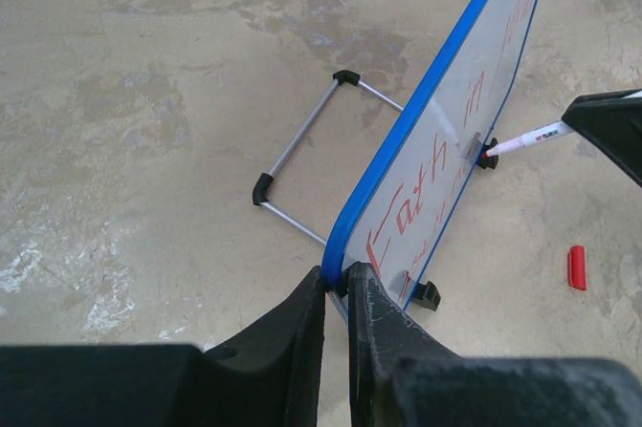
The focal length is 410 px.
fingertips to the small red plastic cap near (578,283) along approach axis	117 millimeters
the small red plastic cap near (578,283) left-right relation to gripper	Right
